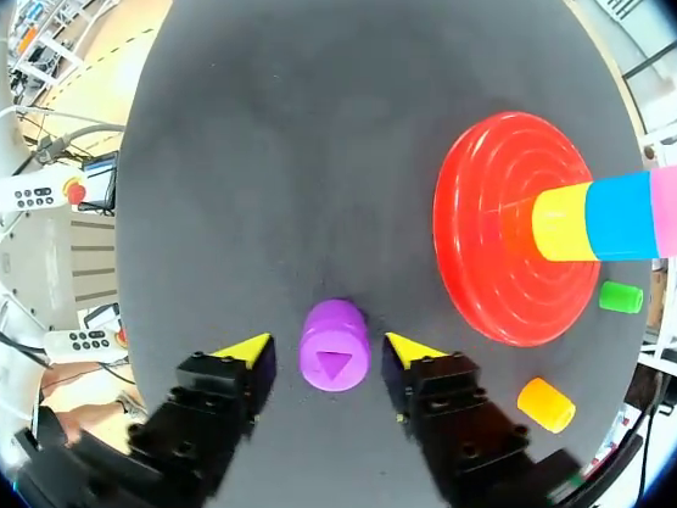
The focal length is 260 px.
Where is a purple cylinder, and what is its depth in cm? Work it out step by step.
Pixel: (334, 346)
Endpoints: (298, 345), (369, 345)
Size in the image = 369 − 298 = 71 px
Actual size ≈ 2.8 cm
Distance = focal length × actual size ÷ size in the image = 260 × 2.8 ÷ 71 = 10.3 cm
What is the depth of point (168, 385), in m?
0.151
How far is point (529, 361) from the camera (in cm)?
14.4
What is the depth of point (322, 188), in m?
0.149
